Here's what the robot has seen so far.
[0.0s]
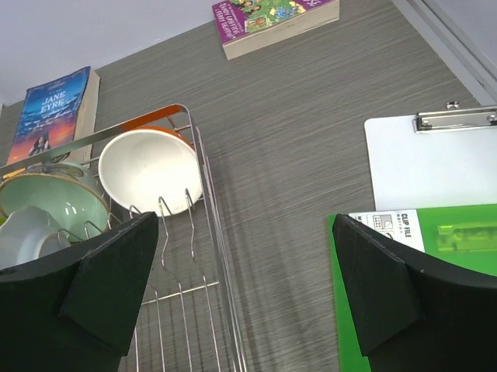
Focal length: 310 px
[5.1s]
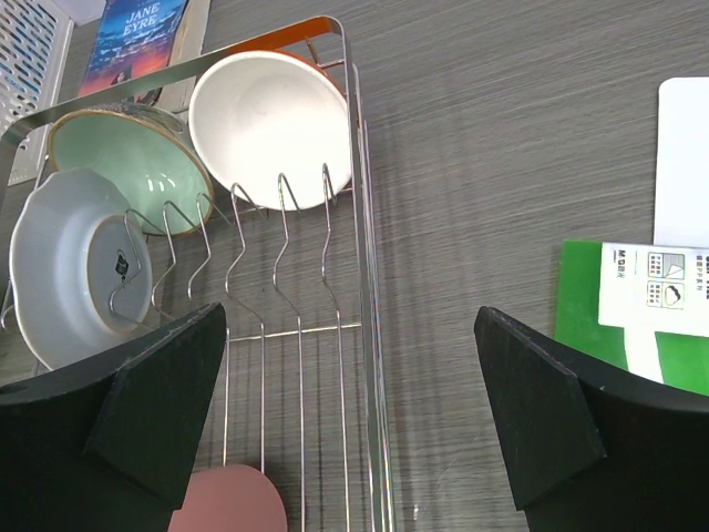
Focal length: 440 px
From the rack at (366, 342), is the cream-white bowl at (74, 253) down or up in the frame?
up
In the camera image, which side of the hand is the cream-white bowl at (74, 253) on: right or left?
left
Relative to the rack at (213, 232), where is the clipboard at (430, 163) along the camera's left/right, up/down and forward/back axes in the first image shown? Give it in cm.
right 24.8 cm, then up 6.9 cm, then forward 8.4 cm
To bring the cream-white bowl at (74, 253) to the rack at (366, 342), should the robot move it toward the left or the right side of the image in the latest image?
right
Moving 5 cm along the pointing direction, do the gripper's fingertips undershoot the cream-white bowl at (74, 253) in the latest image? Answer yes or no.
yes
